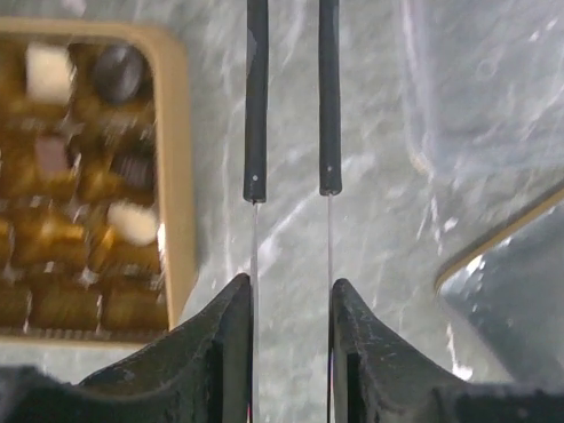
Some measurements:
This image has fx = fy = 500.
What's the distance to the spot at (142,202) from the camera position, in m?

0.274

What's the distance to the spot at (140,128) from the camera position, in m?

0.272

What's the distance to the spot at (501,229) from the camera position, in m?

0.316

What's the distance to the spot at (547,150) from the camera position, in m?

0.296

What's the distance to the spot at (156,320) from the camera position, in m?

0.315

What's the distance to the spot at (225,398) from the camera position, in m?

0.091

